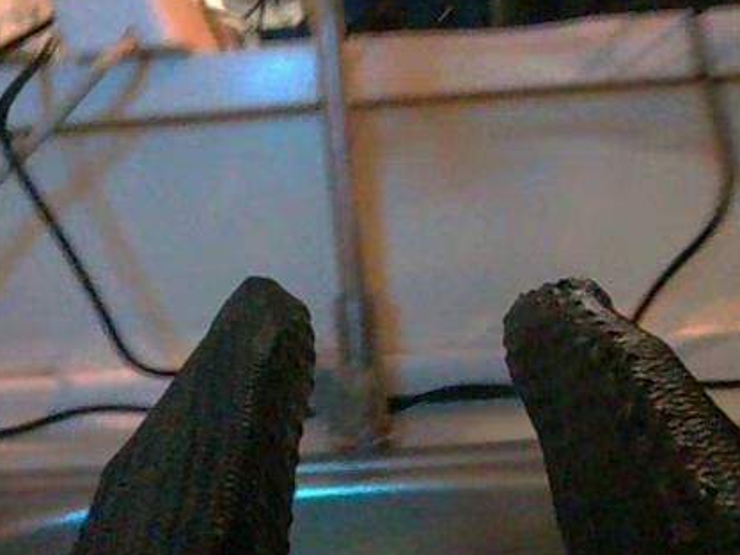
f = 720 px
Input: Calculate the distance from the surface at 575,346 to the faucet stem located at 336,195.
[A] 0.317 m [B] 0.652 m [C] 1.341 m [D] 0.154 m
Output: [A]
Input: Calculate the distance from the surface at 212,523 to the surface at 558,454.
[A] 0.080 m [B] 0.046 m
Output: [B]
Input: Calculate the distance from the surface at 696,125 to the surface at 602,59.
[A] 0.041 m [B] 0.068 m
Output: [B]
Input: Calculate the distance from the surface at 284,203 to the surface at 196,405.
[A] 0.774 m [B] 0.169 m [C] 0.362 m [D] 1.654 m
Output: [C]
